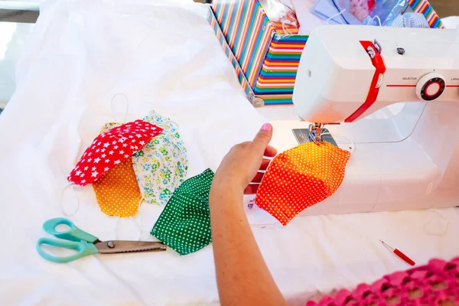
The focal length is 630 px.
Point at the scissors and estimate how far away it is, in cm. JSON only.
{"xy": [87, 242], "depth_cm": 99.7}
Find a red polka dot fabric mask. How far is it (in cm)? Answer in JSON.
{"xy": [301, 179], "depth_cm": 106.3}
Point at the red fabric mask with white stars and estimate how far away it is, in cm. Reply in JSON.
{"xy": [112, 150], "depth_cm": 108.8}
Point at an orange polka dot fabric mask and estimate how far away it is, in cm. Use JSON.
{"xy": [118, 187], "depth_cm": 109.5}
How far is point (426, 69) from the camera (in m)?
1.002
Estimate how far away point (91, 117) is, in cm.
123.7
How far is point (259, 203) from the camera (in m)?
1.073
